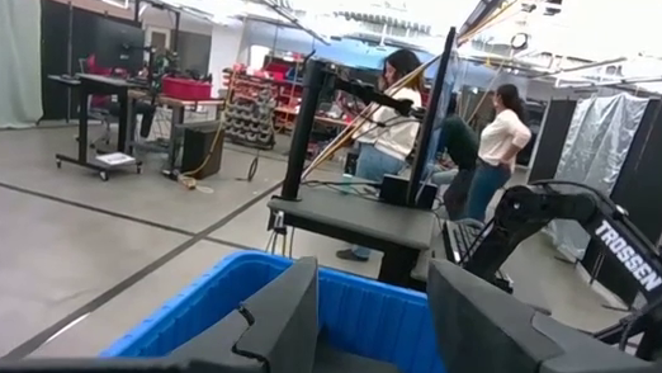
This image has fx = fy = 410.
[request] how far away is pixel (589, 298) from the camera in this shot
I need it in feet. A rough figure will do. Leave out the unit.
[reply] 10
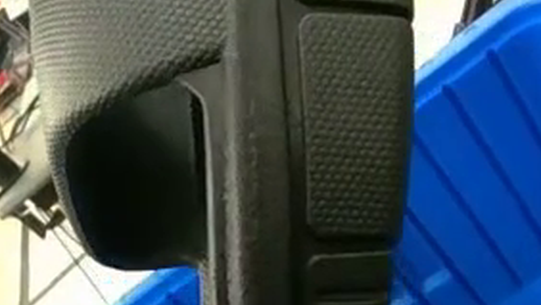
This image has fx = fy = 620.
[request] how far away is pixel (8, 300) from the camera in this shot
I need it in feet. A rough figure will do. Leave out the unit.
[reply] 10
